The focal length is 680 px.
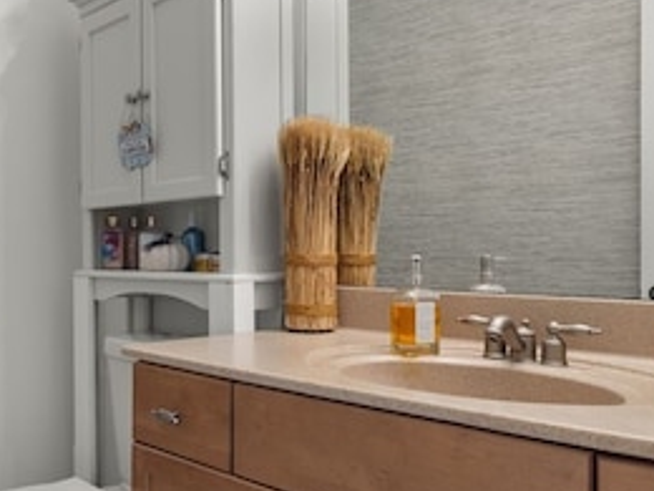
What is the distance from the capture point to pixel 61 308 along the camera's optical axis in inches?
84.1

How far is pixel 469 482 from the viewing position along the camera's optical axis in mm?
860

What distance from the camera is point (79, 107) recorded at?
2.16m

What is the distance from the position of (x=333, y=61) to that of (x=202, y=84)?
1.07ft

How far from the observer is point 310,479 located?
100 centimetres

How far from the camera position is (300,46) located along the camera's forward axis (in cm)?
174

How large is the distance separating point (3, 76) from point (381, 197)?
124 centimetres

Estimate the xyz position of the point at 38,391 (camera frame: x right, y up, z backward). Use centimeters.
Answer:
(-92, -46, -205)

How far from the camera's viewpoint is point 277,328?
1.70 metres

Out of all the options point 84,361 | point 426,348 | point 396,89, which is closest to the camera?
point 426,348

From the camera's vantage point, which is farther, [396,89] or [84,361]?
[84,361]

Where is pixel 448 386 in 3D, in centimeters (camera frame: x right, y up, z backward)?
(20, -25, -127)

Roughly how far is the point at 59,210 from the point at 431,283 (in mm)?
1252

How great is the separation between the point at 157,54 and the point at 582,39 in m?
0.97

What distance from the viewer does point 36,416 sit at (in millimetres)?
2039

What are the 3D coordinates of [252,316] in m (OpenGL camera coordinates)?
(-0.19, -0.17, -1.62)

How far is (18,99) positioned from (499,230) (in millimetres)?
1481

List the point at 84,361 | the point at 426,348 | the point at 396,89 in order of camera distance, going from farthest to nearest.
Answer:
the point at 84,361 > the point at 396,89 > the point at 426,348

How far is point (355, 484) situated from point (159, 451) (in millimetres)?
430

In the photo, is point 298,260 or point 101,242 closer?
point 298,260

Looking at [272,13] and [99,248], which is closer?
[272,13]

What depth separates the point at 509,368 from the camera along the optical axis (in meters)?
1.23

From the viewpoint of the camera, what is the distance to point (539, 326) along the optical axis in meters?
1.37
